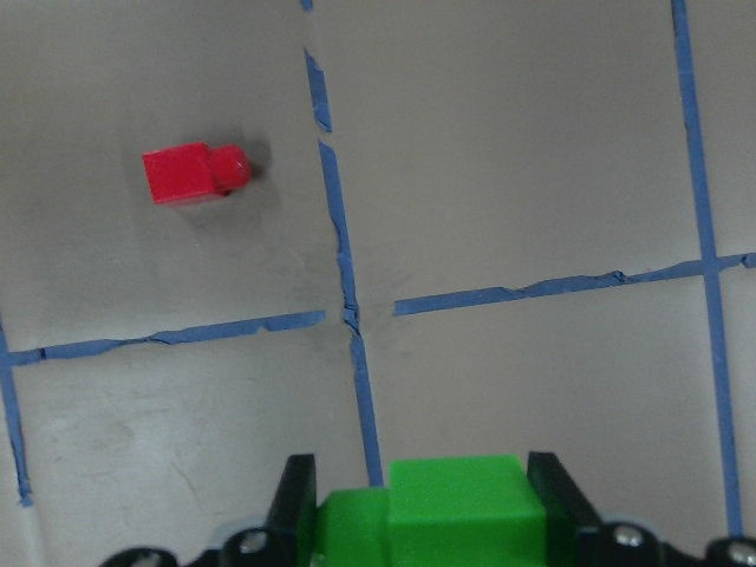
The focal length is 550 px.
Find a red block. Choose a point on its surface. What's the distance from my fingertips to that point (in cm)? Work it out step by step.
Where the fingertips would meet: at (421, 482), depth ≈ 16.0 cm
Red block: at (193, 171), depth ≈ 32.4 cm
Forward = object depth − fingertip depth = 32.4 − 16.0 = 16.4 cm
Right of the fingertips ≈ -12.2 cm
Down from the fingertips ≈ -12.5 cm
Total distance = √(forward² + right² + down²) = √(16.4² + (-12.2)² + (-12.5)²) = 24.0 cm
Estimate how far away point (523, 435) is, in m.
0.367
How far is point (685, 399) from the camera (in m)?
0.364
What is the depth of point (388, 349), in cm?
36.3
